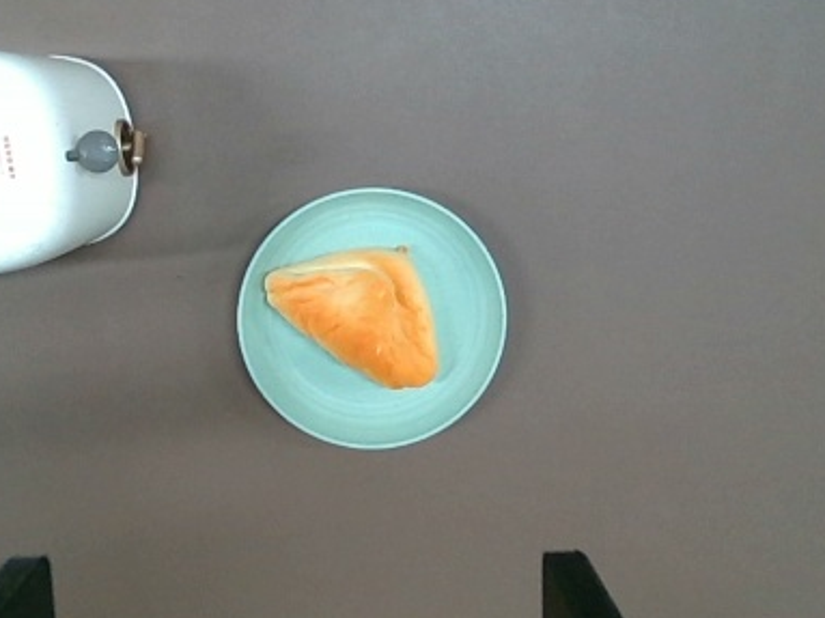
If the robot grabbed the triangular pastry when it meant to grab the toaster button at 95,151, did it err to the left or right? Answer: right
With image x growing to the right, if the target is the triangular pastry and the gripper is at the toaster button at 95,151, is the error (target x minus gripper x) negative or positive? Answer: positive
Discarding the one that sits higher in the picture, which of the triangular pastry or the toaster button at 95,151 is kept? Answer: the triangular pastry
